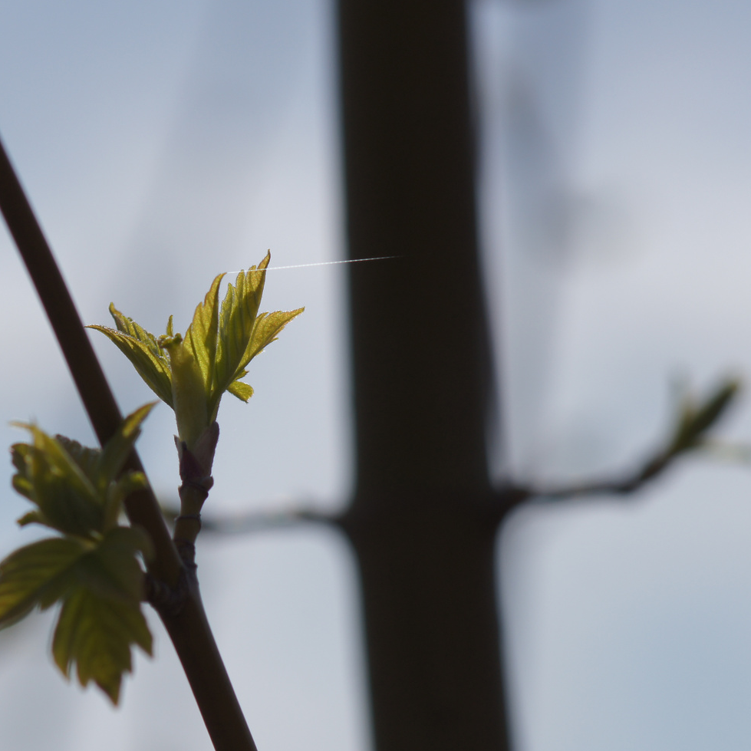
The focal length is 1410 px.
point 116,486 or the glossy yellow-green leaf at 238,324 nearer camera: point 116,486
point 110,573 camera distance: 19.3 centimetres
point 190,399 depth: 21.8 centimetres
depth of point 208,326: 22.4 centimetres
